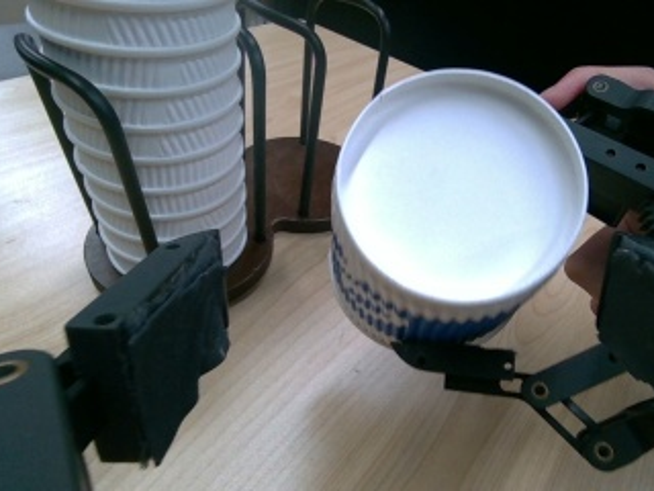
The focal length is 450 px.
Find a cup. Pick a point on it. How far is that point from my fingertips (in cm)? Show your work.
Where the fingertips would meet: pixel (407, 253), depth ~ 11.2 cm
Cup: pixel (458, 187), depth ~ 10.8 cm
Forward = object depth - fingertip depth = 10.8 - 11.2 = -0.4 cm
Right of the fingertips ~ 1.2 cm
Down from the fingertips ~ -1.6 cm
Straight-line distance = sqrt(forward**2 + right**2 + down**2) = sqrt((-0.4)**2 + 1.2**2 + (-1.6)**2) = 2.0 cm
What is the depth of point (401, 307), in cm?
11.5
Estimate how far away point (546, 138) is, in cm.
10.8
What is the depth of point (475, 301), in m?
0.102
